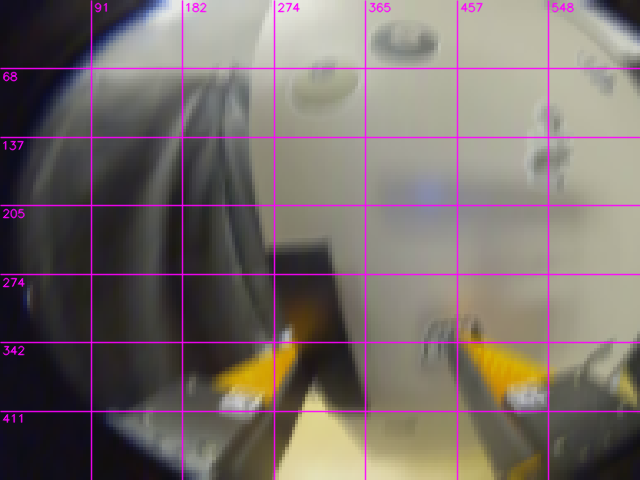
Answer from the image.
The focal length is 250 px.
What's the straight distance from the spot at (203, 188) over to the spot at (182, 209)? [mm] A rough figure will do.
142 mm
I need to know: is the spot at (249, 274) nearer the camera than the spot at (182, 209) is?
no
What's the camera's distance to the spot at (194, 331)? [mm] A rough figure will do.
729 mm
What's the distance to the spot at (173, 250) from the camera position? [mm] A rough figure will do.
694 mm
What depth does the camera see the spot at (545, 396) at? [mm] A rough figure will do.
41 mm
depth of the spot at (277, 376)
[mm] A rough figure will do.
104 mm
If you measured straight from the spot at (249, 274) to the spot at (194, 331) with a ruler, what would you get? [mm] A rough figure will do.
341 mm
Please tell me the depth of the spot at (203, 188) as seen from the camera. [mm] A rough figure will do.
830 mm
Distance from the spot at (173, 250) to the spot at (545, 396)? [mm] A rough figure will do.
855 mm
